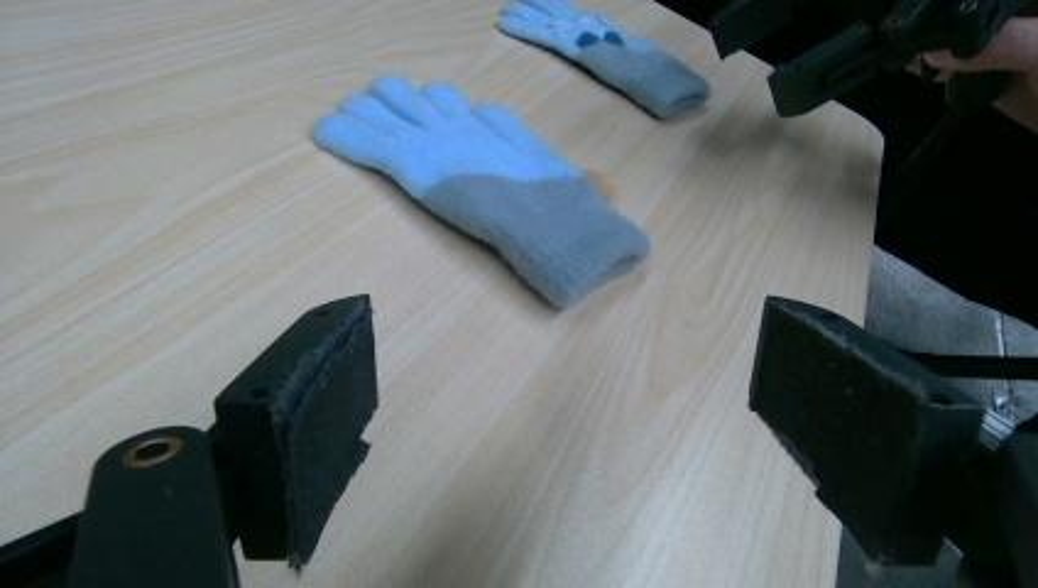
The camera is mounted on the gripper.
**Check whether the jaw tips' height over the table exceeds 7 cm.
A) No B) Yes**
A

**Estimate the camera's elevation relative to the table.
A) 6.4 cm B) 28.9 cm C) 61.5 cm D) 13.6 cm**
D

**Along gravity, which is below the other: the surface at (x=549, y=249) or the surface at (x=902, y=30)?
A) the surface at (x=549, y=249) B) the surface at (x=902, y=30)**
A

